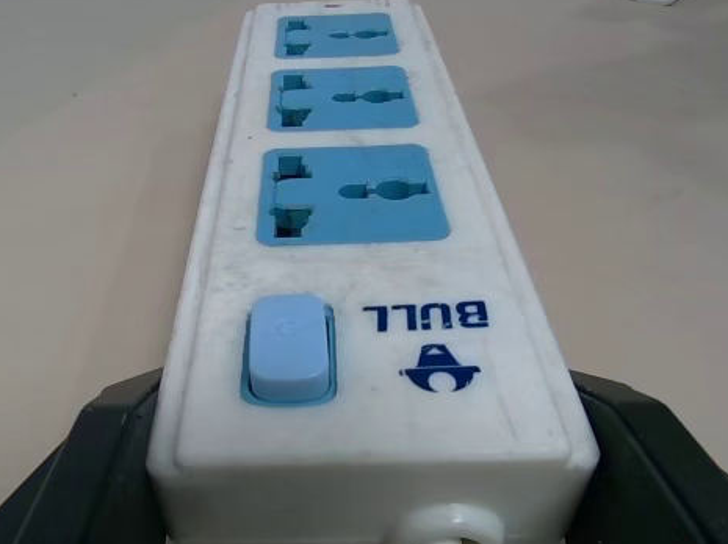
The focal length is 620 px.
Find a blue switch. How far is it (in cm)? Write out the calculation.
Location: (288, 347)
Opposite edges: (243, 350), (334, 350)
Size in the image = 334 - 243 = 91 px
Actual size ≈ 1.2 cm
Distance from the camera = focal length × actual size / size in the image = 620 × 1.2 / 91 = 8.2 cm
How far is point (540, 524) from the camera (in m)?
0.082
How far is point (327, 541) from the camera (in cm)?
8.5
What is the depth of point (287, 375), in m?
0.077
